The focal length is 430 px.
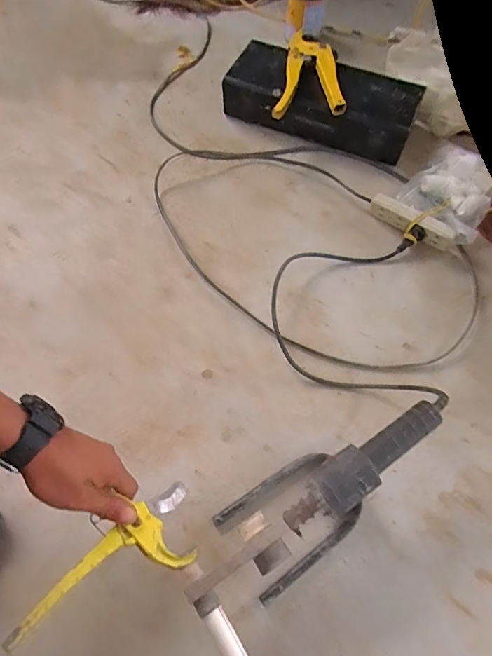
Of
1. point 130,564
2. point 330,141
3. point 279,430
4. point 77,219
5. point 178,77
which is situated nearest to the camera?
point 130,564

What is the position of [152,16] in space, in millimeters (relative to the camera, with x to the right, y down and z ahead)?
(-229, -762, 1056)

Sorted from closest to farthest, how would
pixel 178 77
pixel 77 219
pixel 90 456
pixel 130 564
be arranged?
pixel 90 456, pixel 130 564, pixel 77 219, pixel 178 77

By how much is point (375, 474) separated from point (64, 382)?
43.3 cm

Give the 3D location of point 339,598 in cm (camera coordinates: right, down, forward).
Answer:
(10.8, 31.2, 49.7)

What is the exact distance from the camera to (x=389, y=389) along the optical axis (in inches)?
23.56

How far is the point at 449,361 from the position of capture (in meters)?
0.63

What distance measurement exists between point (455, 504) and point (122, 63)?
1.05 meters

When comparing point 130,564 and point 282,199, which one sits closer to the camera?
point 130,564

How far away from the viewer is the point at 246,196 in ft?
2.57

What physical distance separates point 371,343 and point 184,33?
86.5 cm

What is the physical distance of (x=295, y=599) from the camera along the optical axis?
0.50 m

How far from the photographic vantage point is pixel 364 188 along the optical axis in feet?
2.63

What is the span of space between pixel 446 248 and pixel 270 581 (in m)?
0.56

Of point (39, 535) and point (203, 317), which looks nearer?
point (39, 535)

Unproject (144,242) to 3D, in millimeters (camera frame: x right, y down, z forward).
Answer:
(-172, -145, 734)

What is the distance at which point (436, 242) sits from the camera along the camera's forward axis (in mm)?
711

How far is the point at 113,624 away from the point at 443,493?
425 millimetres

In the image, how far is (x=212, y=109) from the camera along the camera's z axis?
0.91 metres

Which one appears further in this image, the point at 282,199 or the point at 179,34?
the point at 179,34

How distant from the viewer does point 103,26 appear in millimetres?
1023

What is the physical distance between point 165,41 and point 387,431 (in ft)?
3.25

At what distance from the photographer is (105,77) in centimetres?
94.3
